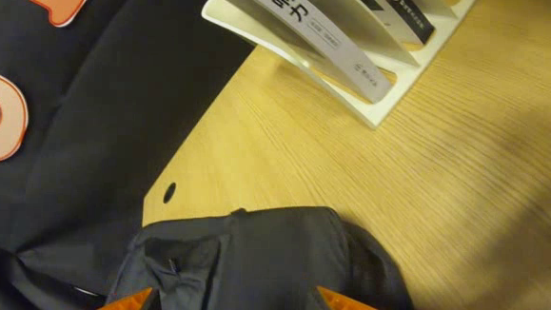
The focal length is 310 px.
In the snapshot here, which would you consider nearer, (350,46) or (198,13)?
(350,46)

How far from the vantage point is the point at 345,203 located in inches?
12.17

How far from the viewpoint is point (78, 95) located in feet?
1.907

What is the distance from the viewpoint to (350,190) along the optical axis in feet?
1.029

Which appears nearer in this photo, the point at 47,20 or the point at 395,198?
the point at 395,198

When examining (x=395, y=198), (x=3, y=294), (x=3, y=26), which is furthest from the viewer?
(x=3, y=294)

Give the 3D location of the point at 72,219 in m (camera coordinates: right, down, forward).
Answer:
(-0.619, 0.223, 0.767)

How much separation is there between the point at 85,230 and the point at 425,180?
96.2cm

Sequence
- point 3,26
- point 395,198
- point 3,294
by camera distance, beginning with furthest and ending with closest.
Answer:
point 3,294, point 3,26, point 395,198

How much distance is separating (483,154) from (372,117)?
13.4cm

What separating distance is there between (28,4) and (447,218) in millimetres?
788

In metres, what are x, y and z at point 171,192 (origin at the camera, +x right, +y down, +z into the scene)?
(-0.244, 0.101, 0.685)

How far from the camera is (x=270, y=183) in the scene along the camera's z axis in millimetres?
420

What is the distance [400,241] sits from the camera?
0.247 m

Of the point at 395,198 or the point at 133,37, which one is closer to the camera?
the point at 395,198

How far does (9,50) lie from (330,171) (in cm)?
69.6

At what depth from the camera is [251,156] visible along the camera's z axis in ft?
1.613

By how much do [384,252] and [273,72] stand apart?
0.449 meters

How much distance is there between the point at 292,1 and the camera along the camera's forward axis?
245 mm

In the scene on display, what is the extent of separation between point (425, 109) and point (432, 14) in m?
0.153

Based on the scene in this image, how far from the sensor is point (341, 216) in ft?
0.999

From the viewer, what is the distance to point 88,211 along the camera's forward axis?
0.779 metres

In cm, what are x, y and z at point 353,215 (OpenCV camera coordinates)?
(8.1, 6.8, 29.7)
